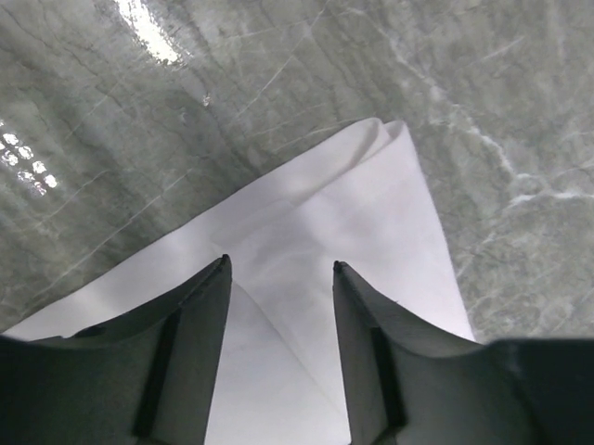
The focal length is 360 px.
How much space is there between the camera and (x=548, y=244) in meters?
0.258

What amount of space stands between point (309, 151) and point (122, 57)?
0.289 feet

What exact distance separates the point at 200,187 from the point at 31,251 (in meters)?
0.076

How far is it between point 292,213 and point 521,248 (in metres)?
0.173

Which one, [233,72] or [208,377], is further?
[233,72]

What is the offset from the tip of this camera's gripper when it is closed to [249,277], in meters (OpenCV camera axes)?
(-0.018, 0.010, 0.041)

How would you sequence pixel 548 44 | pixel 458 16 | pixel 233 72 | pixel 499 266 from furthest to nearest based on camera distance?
pixel 499 266
pixel 548 44
pixel 458 16
pixel 233 72

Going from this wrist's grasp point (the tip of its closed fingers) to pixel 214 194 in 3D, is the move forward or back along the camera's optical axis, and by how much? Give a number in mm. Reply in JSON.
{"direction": "forward", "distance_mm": 22}

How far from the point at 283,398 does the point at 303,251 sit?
3.87 inches

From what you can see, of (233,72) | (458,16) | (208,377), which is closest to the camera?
(208,377)

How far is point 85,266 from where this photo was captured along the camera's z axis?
0.163 meters

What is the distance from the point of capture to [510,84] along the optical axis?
20.4 centimetres

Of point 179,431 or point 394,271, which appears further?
point 394,271

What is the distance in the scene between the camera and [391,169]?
196 mm

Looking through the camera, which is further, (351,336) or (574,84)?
(574,84)

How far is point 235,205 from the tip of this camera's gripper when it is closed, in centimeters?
4.4

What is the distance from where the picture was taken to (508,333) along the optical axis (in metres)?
0.277

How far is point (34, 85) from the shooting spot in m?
0.136

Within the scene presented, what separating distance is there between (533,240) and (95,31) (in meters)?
0.281

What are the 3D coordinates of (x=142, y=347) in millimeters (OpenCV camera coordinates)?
(-28, 22, 66)

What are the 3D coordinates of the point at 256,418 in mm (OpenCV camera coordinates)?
(-24, 120, 223)

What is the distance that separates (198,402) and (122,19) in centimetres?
14.0

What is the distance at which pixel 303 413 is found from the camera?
23.4 cm

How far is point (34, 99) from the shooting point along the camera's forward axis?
0.137 metres

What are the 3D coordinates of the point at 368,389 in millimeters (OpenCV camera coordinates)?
(15, 35, 77)

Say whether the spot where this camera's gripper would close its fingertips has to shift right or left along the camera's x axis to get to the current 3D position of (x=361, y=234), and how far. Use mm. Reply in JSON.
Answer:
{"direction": "right", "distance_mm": 43}

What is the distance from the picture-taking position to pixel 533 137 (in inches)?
8.72
